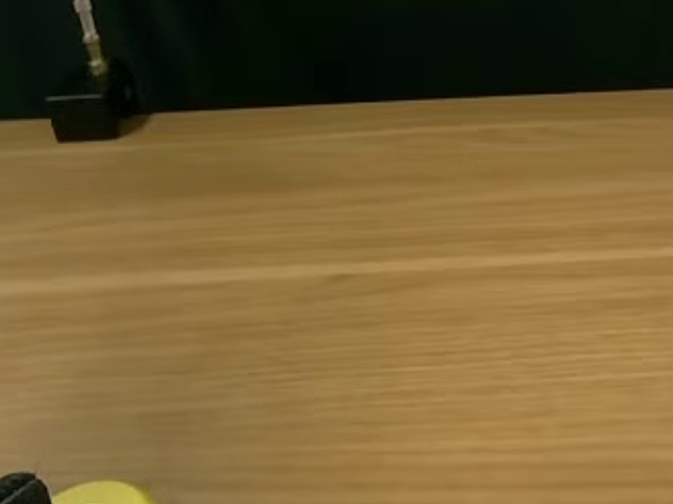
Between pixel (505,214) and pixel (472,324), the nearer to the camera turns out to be pixel (472,324).
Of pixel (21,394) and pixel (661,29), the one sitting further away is pixel (661,29).
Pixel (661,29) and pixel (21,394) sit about 58.6 cm from each other.
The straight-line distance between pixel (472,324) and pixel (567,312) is 4.6 cm.
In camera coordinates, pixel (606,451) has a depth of 29.8 cm.
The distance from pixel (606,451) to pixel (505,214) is 18.7 cm.
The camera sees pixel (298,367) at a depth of 36.1 cm.
